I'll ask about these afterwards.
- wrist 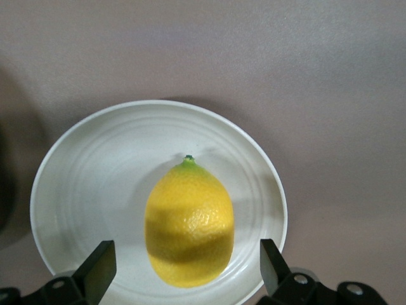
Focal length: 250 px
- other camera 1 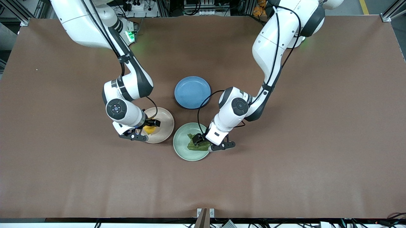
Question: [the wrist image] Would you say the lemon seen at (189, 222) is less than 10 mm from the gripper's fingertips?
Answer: No

